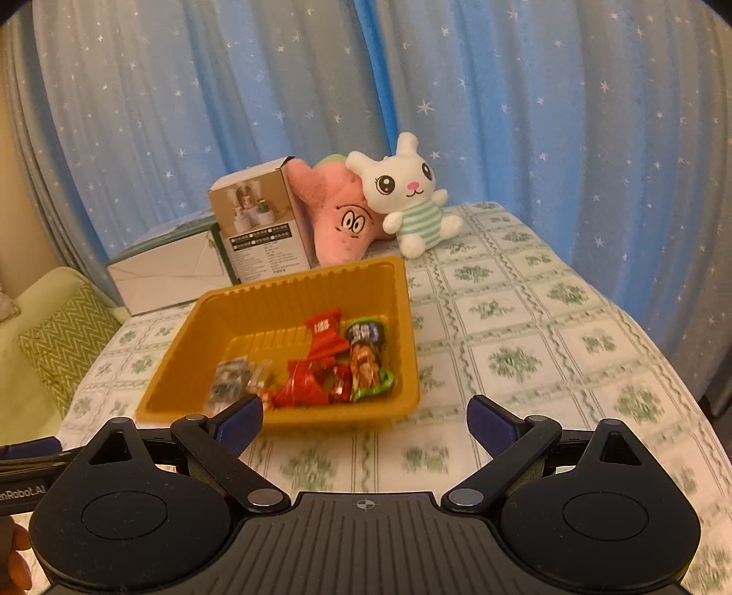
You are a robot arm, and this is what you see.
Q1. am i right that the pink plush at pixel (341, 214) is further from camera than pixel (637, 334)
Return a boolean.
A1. true

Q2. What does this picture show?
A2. A robot gripper reaches over a table that holds a tray of small packaged items, two boxes and some plush toys.

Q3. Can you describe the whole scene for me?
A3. A table with a leafy patterned cloth stands in front of blue and grey curtains dotted with stars. On it are a yellow-orange tray of small packaged items, two boxes, a pink plush with a cartoon face and a white rabbit plush in a striped outfit. Dark gripper parts fill the bottom of the view, and a green seat with a cushion is at the left.

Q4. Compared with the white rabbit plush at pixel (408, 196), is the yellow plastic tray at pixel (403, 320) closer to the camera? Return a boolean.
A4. true

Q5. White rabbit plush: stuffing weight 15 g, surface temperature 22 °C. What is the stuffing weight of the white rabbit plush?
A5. 15 g

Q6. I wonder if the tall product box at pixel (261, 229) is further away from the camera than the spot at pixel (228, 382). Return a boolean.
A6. true

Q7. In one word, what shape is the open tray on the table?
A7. Rectangular

